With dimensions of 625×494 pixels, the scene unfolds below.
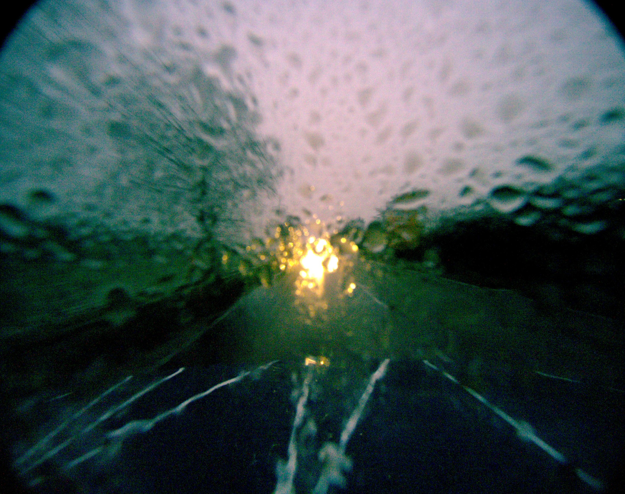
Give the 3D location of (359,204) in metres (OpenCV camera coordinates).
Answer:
(4.76, -4.63, 22.70)

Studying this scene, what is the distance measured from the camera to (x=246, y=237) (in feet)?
57.6

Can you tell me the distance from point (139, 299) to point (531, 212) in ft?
80.2

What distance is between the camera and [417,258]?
82.8 feet

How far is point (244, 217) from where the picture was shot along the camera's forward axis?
51.3 ft

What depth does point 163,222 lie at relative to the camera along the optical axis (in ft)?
25.3

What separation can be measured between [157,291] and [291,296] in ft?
53.6

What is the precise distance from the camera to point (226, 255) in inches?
486

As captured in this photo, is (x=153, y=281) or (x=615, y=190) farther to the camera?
(x=153, y=281)

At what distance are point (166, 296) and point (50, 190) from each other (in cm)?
1200

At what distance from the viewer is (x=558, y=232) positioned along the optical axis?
9.92m

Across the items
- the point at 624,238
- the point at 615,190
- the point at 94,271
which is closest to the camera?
the point at 624,238

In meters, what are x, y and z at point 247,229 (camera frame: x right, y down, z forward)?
(-4.65, -1.37, 15.36)

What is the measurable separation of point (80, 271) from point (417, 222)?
5735cm

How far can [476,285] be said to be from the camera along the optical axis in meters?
8.33

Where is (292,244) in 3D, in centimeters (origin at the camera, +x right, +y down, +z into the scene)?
(-562, -117, 5871)

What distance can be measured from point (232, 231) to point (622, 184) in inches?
753

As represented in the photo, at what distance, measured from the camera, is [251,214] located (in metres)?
17.3

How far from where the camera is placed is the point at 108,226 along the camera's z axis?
890cm

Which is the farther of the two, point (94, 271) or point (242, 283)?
point (94, 271)

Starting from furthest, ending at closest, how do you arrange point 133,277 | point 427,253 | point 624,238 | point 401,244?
point 133,277 > point 427,253 > point 401,244 > point 624,238

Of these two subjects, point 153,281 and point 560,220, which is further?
point 153,281

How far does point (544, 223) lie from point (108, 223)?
19.1m
